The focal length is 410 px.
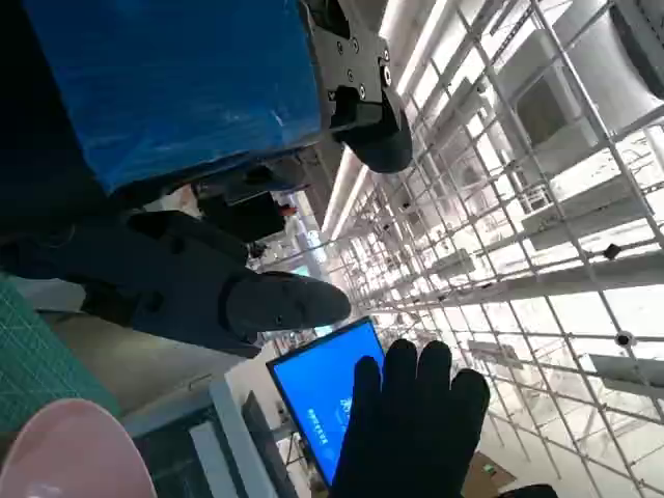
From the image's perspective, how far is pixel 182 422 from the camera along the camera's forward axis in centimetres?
109.6

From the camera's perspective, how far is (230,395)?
106.3 cm

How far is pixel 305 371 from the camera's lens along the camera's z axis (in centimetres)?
115.3

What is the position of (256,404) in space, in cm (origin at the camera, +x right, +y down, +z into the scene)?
(-22.8, 47.0, 125.0)

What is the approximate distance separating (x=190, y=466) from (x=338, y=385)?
0.46 metres

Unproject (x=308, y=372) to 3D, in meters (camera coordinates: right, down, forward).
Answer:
(-0.062, 0.344, 1.154)

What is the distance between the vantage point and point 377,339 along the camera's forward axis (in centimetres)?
118.2

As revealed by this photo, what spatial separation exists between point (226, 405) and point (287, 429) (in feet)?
1.07

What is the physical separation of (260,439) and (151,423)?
11.65 inches

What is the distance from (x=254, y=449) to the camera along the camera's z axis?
1.07m

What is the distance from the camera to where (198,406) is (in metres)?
1.10

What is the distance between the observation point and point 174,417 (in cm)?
109.3

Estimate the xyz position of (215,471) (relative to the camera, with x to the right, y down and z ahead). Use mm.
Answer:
(-299, 570, 1046)

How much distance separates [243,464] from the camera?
1.04 meters

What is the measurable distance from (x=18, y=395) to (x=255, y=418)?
0.87m

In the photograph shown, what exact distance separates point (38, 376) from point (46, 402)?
1.09 inches

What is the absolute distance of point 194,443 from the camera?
105.5cm
